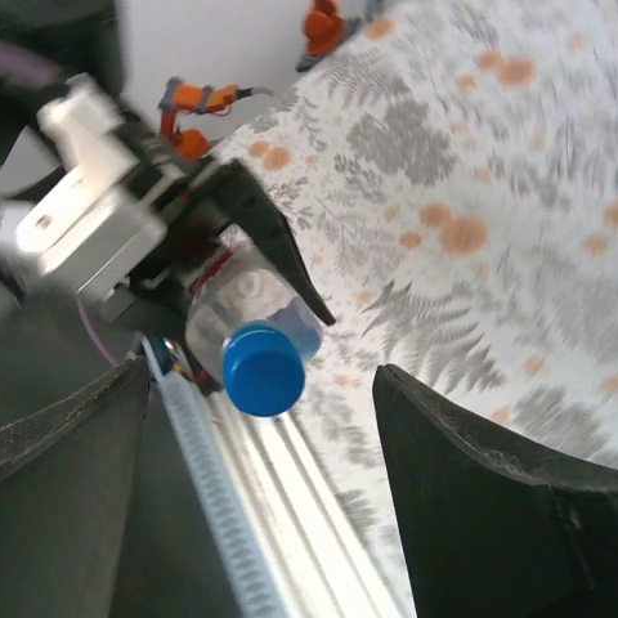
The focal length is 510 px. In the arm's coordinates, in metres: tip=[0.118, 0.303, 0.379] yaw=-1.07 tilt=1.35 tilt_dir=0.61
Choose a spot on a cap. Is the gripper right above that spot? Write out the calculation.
Cap: at (264, 371)
Spot straight below the gripper: (444, 496)
Error right in the image ≈ -0.013 m
Error up in the image ≈ 0.011 m
Image right, in the arm's axes = (cos(yaw), sin(yaw)) = (cos(-1.07), sin(-1.07)) = (0.480, -0.877)
Image up, in the arm's axes = (-sin(yaw), cos(yaw)) = (0.877, 0.480)
Move = error right · image right + error up · image up = -0.013 · (0.480, -0.877) + 0.011 · (0.877, 0.480) = (0.003, 0.017) m
Target = tip + move = (0.118, 0.303) + (0.003, 0.017) = (0.121, 0.320) m
Distance to move = √(0.003² + 0.017²) = 0.017 m
Lined up (within 0.02 m)? 0.017 < 0.02, so yes
